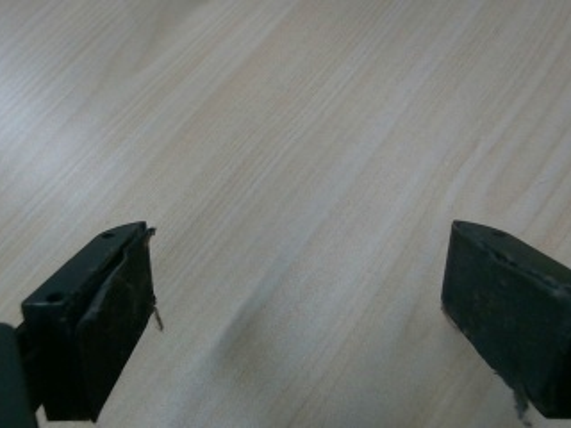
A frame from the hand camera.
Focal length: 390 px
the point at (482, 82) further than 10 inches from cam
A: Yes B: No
B
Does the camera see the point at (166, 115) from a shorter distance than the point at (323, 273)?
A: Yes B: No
B
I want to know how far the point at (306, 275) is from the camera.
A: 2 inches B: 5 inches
B
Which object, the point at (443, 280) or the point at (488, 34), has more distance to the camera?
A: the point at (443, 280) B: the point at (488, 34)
B
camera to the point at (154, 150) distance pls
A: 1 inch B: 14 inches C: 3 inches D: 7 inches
D
